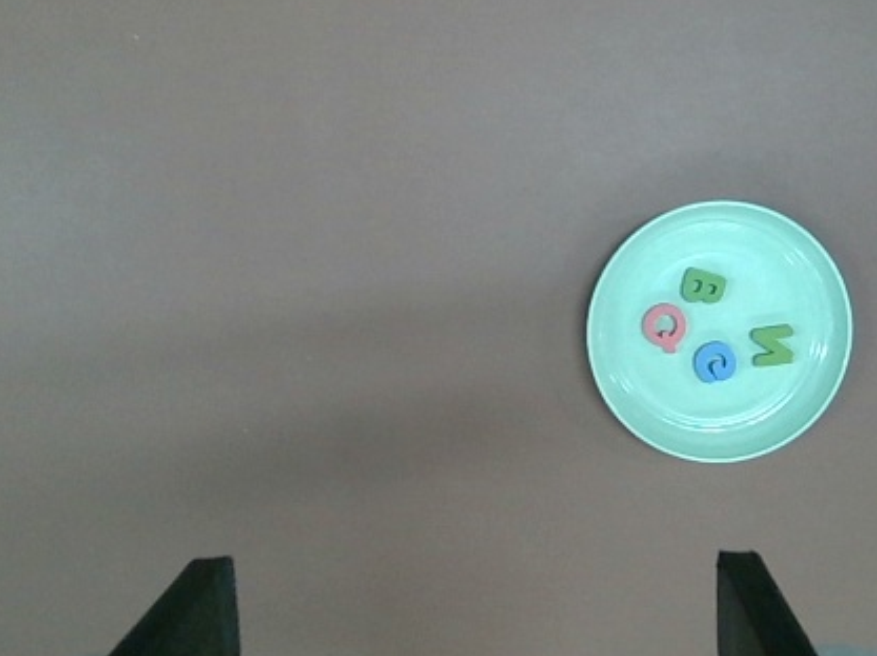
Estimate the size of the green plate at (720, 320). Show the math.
Actual size ≈ 19.8 cm
Opposite edges: (587, 332), (850, 332)
Apparent size = 850 - 587 = 263 px
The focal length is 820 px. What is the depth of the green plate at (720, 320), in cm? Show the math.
Depth = focal length · actual size / apparent size = 820 · 19.8 / 263 = 61.7 cm
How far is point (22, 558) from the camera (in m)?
0.66
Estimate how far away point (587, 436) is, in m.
0.64
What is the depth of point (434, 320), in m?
0.63
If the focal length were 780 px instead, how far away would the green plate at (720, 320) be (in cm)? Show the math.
Depth = focal length · actual size / apparent size = 780 · 19.8 / 263 = 58.7 cm
